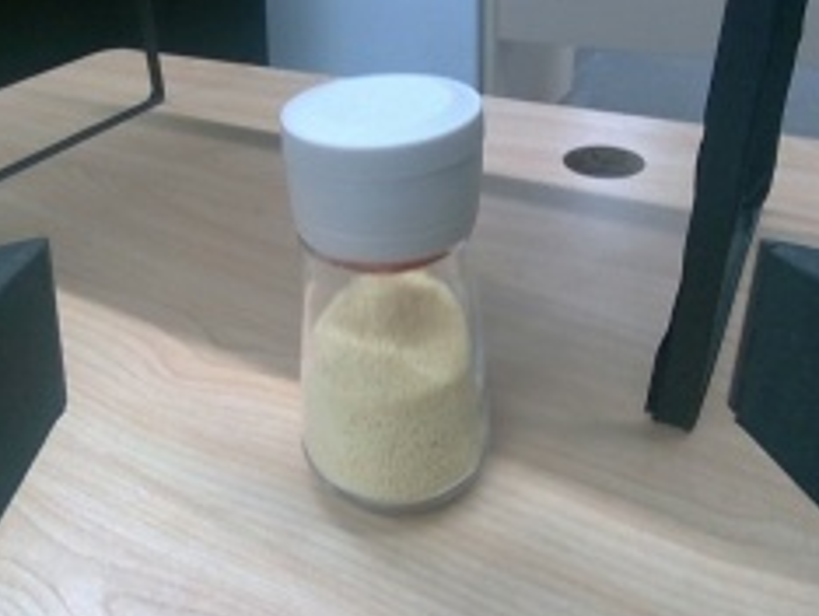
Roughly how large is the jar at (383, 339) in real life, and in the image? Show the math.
Actual size ~ 15.9 cm
Edge pixels: (380, 75), (386, 509)
Size in pixels = sqrt((386 - 380)**2 + (509 - 75)**2) = 434 px
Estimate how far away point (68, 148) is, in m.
0.686
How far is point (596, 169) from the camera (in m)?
0.573
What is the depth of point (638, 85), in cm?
227.2
